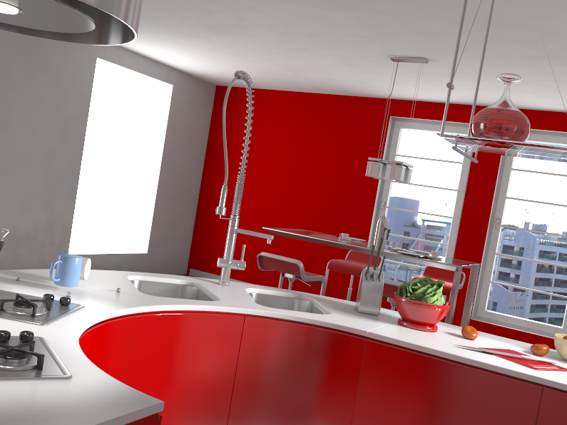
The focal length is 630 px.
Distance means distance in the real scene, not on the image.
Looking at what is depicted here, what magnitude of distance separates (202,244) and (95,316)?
6.73 metres

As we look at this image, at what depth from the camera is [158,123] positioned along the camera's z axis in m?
7.84

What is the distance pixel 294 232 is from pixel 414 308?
2.99 meters

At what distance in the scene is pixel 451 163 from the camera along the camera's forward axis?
719 cm

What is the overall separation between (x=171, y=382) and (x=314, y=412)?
1.81ft

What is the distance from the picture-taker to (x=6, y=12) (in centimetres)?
151

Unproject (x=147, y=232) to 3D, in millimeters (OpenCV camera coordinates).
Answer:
(-1690, 245, 7847)

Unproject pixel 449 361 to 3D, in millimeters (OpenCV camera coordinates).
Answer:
(567, 508, 2161)

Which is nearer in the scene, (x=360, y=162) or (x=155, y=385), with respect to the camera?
(x=155, y=385)

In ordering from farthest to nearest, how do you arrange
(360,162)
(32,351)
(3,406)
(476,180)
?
(360,162) > (476,180) > (32,351) > (3,406)

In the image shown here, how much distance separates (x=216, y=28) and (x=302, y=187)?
2913mm

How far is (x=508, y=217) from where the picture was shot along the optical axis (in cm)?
688

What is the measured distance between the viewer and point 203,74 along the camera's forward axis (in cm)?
784

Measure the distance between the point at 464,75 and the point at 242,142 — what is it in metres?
3.45

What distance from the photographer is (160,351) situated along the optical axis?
7.12 feet

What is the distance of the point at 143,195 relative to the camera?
7907mm

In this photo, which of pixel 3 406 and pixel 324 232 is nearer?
pixel 3 406

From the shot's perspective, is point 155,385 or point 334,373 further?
point 334,373

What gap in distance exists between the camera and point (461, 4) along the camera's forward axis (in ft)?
12.5

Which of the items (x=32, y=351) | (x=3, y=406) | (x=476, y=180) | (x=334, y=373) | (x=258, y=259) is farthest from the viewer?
(x=476, y=180)

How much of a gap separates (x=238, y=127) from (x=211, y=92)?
2.07 feet

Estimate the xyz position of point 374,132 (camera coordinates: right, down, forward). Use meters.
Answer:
(1.07, -0.94, 7.50)

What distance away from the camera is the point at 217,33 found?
554 cm
